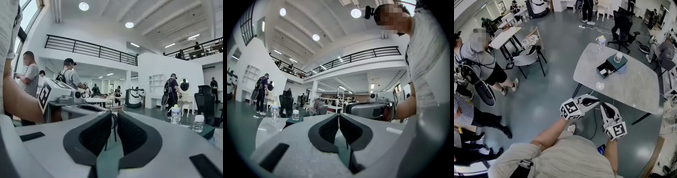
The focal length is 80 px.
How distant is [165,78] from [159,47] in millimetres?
5269

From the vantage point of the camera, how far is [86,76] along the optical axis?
7.14 metres

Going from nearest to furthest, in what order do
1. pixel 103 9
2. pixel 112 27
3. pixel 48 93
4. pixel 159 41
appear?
pixel 48 93, pixel 103 9, pixel 112 27, pixel 159 41

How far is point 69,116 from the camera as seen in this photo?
0.14 m

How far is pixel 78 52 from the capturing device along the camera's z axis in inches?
144.54

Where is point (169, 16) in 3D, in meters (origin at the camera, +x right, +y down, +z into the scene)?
(4.243, -4.922, 3.126)

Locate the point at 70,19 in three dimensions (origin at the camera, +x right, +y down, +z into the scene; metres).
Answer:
(-2.629, -4.138, 3.178)

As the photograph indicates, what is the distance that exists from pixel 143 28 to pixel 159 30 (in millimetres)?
1538

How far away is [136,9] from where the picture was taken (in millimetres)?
3259

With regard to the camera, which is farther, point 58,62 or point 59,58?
point 58,62

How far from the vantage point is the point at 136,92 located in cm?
435.2

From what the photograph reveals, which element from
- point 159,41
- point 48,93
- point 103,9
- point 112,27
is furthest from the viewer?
point 159,41

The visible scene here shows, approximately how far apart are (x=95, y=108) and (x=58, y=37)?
486.7 centimetres

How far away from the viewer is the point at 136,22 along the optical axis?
14.046 ft

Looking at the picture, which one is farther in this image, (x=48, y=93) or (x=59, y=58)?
(x=59, y=58)

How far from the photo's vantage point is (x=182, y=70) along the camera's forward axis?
2855 mm

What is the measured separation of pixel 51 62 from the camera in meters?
4.27

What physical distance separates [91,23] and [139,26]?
12.720ft

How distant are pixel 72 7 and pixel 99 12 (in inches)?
71.65

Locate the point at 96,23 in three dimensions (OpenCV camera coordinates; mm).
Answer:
(-1031, -4335, 3884)

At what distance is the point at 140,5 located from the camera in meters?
2.87

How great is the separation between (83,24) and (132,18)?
142.68 inches

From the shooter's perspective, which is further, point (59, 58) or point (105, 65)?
point (105, 65)
